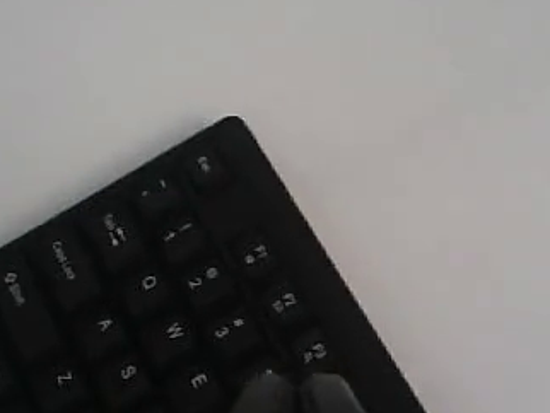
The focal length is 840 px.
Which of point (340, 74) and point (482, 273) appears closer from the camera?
point (482, 273)

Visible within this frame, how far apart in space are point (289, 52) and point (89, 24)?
8.2 centimetres

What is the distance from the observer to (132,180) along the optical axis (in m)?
0.29

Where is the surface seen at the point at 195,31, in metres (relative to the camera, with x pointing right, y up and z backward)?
(-0.031, 0.068, -0.330)

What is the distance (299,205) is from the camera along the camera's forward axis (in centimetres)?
29.7

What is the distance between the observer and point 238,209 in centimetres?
28.2

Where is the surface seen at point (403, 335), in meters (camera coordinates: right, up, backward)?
(0.042, -0.042, -0.273)

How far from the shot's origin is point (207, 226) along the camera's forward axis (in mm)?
281

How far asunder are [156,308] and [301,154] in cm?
7.7

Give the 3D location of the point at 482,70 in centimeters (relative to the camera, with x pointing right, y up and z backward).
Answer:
(7.5, 4.9, -30.6)

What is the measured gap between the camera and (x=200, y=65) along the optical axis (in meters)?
0.32

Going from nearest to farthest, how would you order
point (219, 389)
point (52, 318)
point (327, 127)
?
point (219, 389)
point (52, 318)
point (327, 127)

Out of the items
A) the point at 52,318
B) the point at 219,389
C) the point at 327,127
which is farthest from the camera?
the point at 327,127

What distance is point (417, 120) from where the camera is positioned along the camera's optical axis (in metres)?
0.30

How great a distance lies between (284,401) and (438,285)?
0.18m

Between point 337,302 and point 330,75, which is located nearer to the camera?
point 337,302

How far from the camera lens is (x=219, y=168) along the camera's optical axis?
0.29m

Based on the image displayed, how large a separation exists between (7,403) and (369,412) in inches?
4.55

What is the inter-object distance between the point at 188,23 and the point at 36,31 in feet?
0.20

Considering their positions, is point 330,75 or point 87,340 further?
point 330,75

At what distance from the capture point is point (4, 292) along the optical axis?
28.3 centimetres

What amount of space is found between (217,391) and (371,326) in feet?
0.17

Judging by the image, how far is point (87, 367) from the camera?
268mm
